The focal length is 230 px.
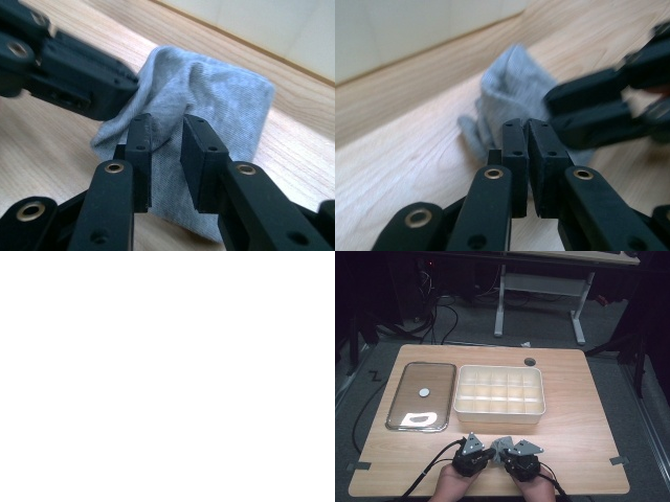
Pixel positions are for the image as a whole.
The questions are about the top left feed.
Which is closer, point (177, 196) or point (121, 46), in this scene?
point (177, 196)

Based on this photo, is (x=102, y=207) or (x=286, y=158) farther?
(x=286, y=158)

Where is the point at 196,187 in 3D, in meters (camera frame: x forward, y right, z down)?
(0.075, 0.009, 0.020)

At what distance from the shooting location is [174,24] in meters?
0.194

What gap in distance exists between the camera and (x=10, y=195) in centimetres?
11.5

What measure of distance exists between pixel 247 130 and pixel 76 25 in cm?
17.2

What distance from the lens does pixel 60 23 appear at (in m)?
0.193

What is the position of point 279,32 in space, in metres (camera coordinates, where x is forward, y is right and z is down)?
(0.157, 0.073, -0.061)

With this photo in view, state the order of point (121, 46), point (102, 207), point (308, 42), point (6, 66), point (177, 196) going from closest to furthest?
point (102, 207)
point (6, 66)
point (177, 196)
point (308, 42)
point (121, 46)

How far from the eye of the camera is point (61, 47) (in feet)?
0.280

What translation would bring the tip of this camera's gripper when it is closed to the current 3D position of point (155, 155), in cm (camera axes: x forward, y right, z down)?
(-1.3, -0.5, 0.7)

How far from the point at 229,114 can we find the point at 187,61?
0.028m

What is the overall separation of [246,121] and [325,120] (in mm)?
84

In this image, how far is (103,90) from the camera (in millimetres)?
90

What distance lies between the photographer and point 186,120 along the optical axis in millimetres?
90

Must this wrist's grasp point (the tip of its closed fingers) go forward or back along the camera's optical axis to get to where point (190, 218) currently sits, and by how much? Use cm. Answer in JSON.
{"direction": "back", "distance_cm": 1.8}

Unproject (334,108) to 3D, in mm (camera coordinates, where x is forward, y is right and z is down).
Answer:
(154, 106, -11)

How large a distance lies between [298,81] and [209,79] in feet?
0.328

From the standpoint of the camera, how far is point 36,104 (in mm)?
147

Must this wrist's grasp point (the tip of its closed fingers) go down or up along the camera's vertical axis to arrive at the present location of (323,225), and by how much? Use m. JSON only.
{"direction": "down", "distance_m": 0.017}

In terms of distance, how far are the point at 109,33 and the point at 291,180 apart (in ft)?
0.550

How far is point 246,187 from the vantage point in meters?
0.060

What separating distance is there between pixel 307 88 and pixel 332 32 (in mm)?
37

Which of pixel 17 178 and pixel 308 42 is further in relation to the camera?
pixel 308 42

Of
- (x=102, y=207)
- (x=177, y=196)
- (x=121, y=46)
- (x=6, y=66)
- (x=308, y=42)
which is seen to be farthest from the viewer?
(x=121, y=46)

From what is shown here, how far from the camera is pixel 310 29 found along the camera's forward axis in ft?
0.470

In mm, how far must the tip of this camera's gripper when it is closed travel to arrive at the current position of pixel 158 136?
16
